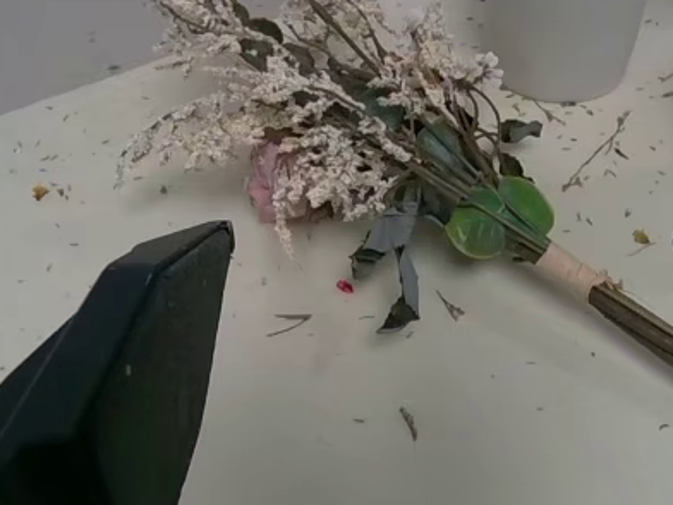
[request] Estimate how far from the lens the fuller bouquet at (x=352, y=117) is. I need it in cm.
[reply] 23.4 cm
[request] what depth is the spot at (x=229, y=234) at
I need it in cm.
[reply] 10.1 cm
[request] Estimate depth: the spot at (x=533, y=42). I need it in cm.
[reply] 29.8 cm
[request] distance from camera to the spot at (x=670, y=117)? I need it in cm.
[reply] 30.7 cm
